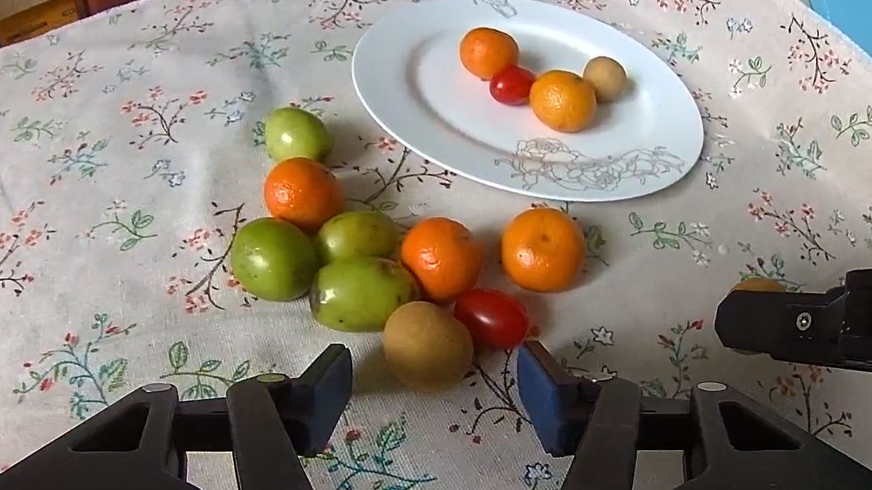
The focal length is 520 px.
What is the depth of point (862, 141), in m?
0.247
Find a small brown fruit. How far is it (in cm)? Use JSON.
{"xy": [606, 78], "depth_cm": 27.9}
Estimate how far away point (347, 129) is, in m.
0.259
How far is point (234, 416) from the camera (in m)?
0.084
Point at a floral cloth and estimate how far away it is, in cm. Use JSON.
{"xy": [88, 180], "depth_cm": 21.9}
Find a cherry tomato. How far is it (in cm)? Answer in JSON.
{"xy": [492, 318], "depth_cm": 17.6}
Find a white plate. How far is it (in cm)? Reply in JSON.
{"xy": [613, 173], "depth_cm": 23.9}
